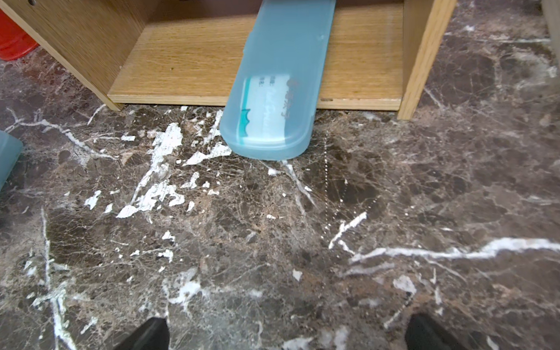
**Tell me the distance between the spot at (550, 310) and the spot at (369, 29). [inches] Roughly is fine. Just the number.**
9

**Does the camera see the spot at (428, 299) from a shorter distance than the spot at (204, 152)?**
yes

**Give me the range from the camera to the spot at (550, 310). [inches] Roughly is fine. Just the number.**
6

